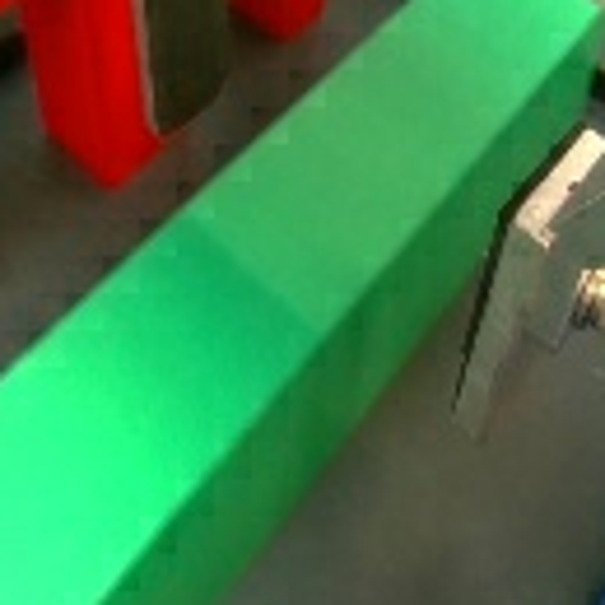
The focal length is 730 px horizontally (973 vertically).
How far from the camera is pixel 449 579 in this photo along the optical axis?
14.8 cm

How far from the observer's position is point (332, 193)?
0.493 ft

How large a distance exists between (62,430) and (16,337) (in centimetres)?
6.4

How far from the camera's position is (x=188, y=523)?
11.7cm

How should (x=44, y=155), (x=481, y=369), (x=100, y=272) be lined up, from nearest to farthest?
(x=481, y=369) < (x=100, y=272) < (x=44, y=155)

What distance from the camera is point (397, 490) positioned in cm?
15.8

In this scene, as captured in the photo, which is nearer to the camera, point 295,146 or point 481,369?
point 481,369

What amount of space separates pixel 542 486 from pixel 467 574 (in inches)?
0.99

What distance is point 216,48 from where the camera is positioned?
156 mm

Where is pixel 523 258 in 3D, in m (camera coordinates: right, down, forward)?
(0.034, -0.005, 0.113)

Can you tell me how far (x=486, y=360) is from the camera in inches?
5.11

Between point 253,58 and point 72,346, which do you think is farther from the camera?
point 253,58

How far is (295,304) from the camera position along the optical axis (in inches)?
5.30

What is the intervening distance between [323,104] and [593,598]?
9.7 cm

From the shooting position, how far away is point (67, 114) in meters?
0.198

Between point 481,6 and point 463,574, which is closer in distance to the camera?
point 463,574

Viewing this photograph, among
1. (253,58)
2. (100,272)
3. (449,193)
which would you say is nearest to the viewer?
(449,193)

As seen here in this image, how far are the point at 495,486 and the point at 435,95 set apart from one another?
67mm

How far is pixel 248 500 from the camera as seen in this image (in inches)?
5.25

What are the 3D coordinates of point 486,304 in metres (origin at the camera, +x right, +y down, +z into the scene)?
(0.031, 0.000, 0.124)

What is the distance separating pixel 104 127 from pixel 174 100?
0.048 meters

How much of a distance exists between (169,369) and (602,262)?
7.0 centimetres

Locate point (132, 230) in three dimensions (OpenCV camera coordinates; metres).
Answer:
(-0.045, -0.014, 0.195)
